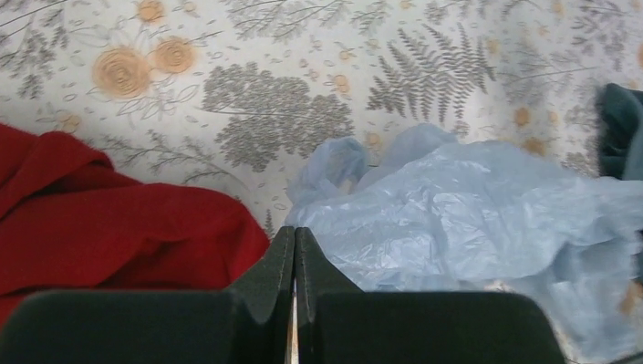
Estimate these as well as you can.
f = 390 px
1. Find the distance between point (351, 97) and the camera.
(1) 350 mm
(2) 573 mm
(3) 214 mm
(1)
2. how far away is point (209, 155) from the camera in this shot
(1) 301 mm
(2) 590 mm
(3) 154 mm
(1)
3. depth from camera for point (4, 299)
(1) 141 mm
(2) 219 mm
(2)
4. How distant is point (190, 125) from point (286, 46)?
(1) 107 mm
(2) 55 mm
(1)
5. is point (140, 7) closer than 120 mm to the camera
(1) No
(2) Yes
(1)
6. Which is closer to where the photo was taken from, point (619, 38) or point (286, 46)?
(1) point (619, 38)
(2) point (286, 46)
(2)
